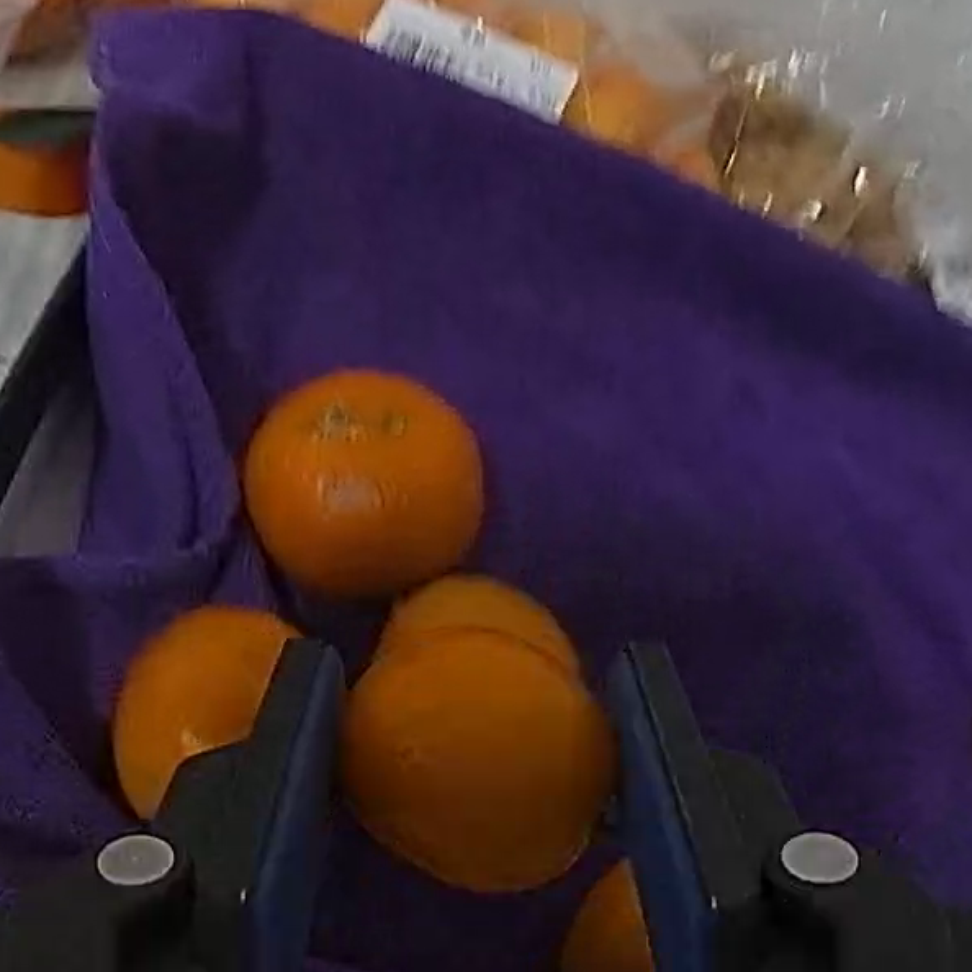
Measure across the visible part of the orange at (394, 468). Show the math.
True size ≈ 4.0 cm
Endpoints: (259, 537), (469, 431)
Size in the image = √((469 - 259)² + (537 - 431)²) = 235 px
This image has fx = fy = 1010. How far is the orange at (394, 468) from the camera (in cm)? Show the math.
Depth = focal length × true size / size in the image = 1010 × 4.0 / 235 = 17.2 cm
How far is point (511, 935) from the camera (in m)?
0.15
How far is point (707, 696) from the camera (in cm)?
19.6
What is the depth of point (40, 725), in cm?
12.2
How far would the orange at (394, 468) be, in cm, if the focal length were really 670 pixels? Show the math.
Depth = focal length × true size / size in the image = 670 × 4.0 / 235 = 11.4 cm
